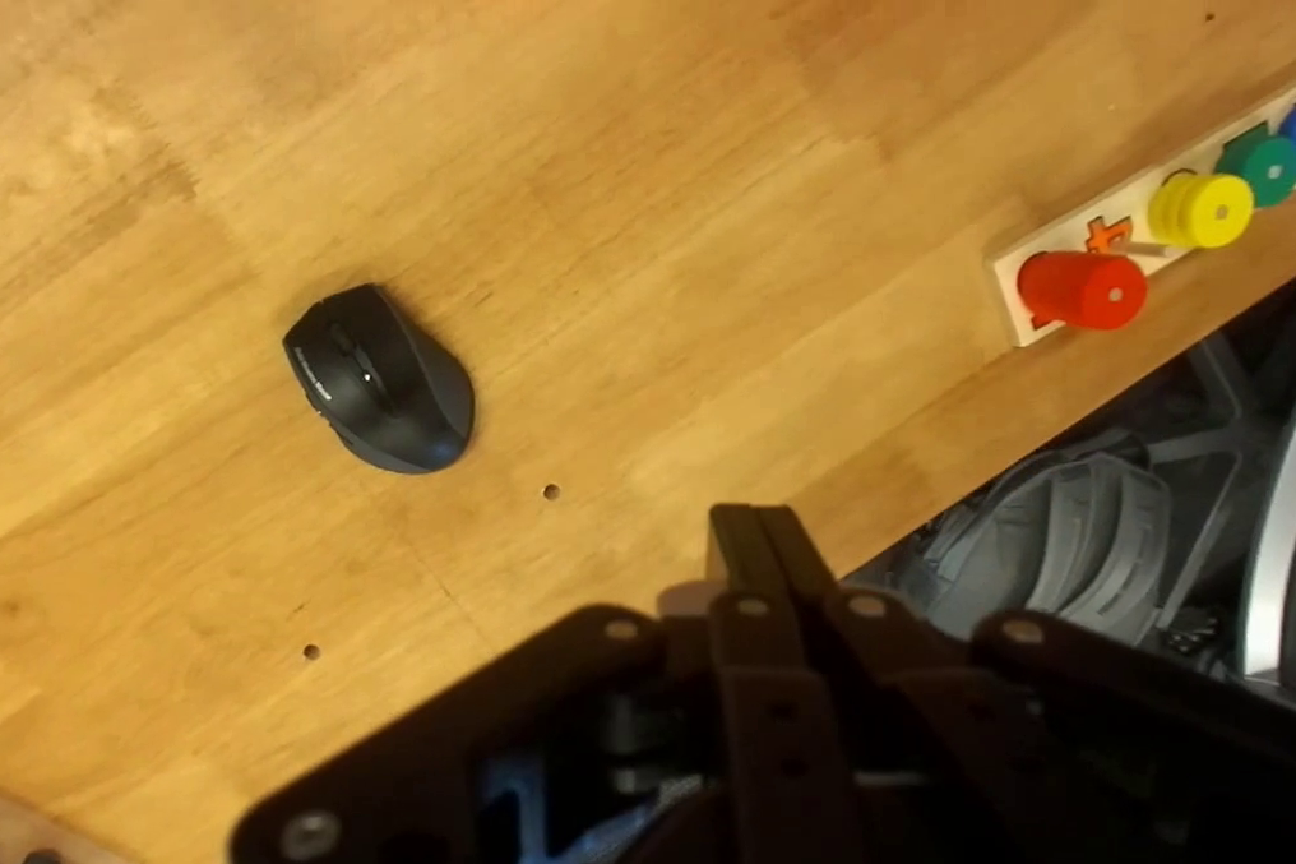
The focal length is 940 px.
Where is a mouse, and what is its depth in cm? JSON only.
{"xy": [387, 384], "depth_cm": 45.2}
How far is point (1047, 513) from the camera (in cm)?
125.6
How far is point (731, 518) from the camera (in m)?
0.163
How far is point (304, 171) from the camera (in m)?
0.442
